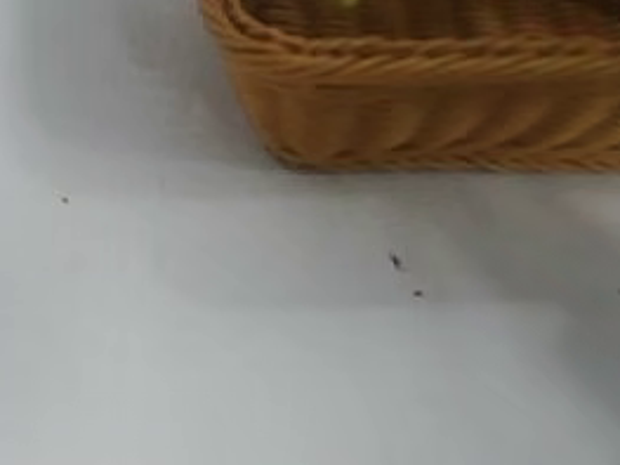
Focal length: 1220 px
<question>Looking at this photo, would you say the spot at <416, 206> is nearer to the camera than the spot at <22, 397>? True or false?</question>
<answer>false</answer>
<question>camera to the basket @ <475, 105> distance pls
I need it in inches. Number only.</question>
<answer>14.2</answer>
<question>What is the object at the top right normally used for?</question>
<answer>It is normally used for holding or carrying things.</answer>
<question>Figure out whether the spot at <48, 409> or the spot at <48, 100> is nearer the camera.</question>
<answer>spot at <48, 409></answer>
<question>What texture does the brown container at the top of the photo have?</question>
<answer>Woven, with a braided rim</answer>
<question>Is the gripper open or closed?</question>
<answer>The gripper can't be clearly seen in this photo, so there's no way to tell.</answer>
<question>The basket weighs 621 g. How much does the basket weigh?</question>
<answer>The basket weighs 621 g.</answer>
